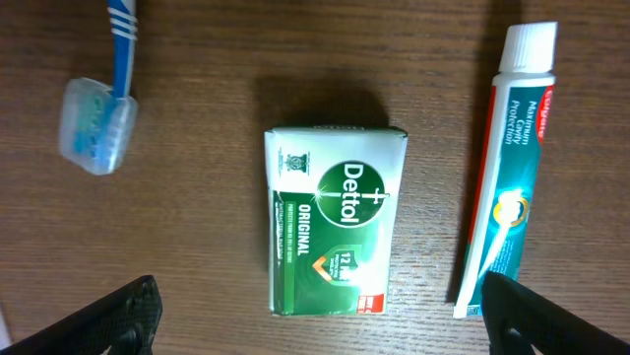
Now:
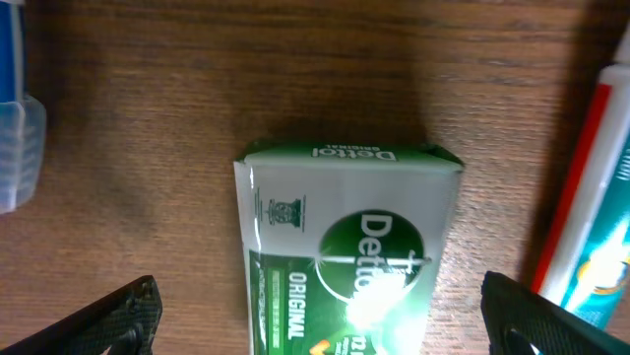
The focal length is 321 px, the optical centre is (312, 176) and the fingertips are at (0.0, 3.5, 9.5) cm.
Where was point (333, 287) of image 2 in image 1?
[328, 214]
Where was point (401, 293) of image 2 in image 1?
[371, 218]
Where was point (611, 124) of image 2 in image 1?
[498, 108]
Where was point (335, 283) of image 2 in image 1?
[328, 211]
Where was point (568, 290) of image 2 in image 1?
[488, 226]
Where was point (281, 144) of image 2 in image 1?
[293, 123]
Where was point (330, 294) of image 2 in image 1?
[325, 220]
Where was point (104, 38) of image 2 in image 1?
[179, 59]
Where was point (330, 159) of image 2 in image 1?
[324, 129]
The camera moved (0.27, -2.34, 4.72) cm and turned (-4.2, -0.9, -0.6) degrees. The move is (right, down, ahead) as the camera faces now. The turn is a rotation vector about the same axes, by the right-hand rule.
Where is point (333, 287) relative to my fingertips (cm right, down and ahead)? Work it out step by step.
Same point in image 1: (328, 214)
Lens distortion: small
With the camera's turn undone = (328, 214) rotated by (4.2, 0.9, 0.6) degrees = (333, 191)
Parallax in y = 191 - 287 = -96 px
Pixels from centre = 191 - 176 = 15 px
Depth = (focal length * move down - pixels from centre * move ahead) / parallax = (321 * (-2.34) - 15 * 4.72) / (-96) = (-751.14 - 70.8) / (-96) = -821.94 / (-96) = 8.6 cm
Right of the camera = (x - centre x) * depth / focal length = (333 - 312) * 8.6 / 321 = 0.6 cm
Down from the camera = (y - centre y) * depth / focal length = (287 - 176) * 8.6 / 321 = 3.0 cm
From the fingertips = (right, down, depth) - fingertips = (0.6, 3.0, 8.6) - (0.0, 3.5, 9.5) = (0.6, -0.5, -0.9) cm
Would the fingertips close on that exact spot? yes
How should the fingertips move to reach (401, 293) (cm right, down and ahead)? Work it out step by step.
Same point in image 1: (371, 218)
Lens distortion: small
With the camera's turn undone = (371, 218) rotated by (4.2, 0.9, 0.6) degrees = (375, 195)
Parallax in y = 195 - 293 = -98 px
Pixels from centre = 195 - 176 = 19 px
Depth = (focal length * move down - pixels from centre * move ahead) / parallax = (321 * (-2.34) - 19 * 4.72) / (-98) = (-751.14 - 89.68) / (-98) = -840.82 / (-98) = 8.6 cm
Right of the camera = (x - centre x) * depth / focal length = (401 - 312) * 8.6 / 321 = 2.4 cm
Down from the camera = (y - centre y) * depth / focal length = (293 - 176) * 8.6 / 321 = 3.1 cm
From the fingertips = (right, down, depth) - fingertips = (2.4, 3.1, 8.6) - (0.0, 3.5, 9.5) = (2.4, -0.4, -0.9) cm
Would the fingertips close on that exact spot? maybe
